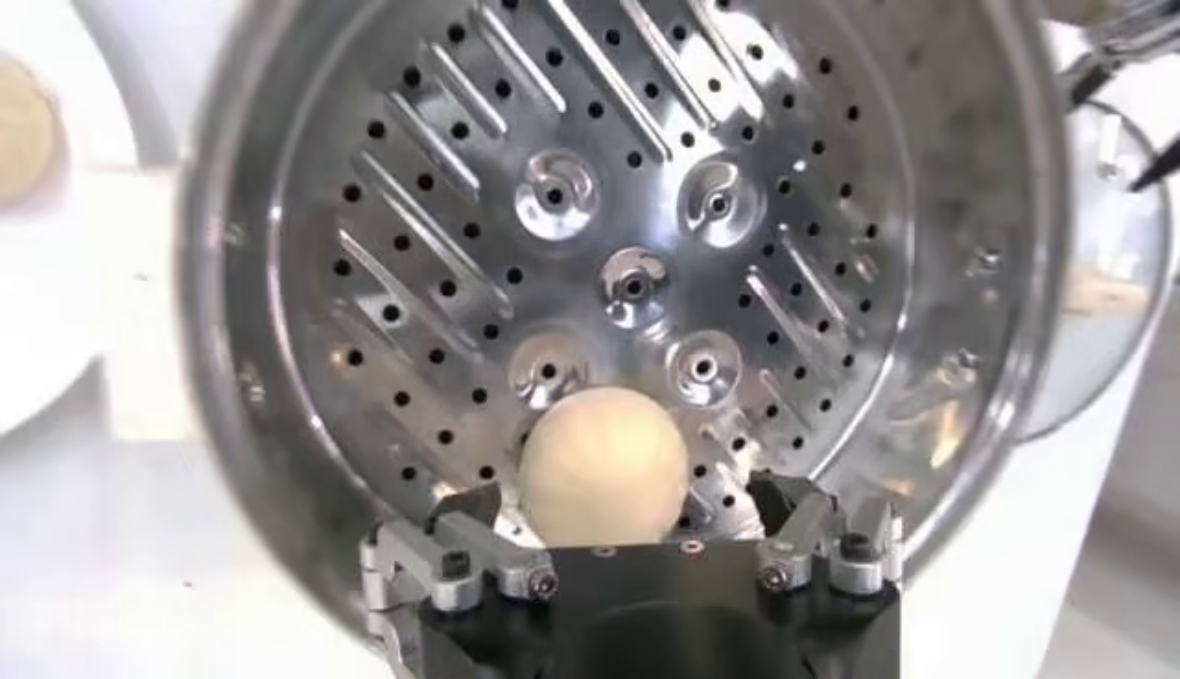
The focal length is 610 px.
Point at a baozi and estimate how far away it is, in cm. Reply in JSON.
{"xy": [598, 462], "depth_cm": 23.6}
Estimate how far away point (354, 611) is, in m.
0.21
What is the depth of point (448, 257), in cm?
24.0
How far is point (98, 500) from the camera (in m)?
0.35
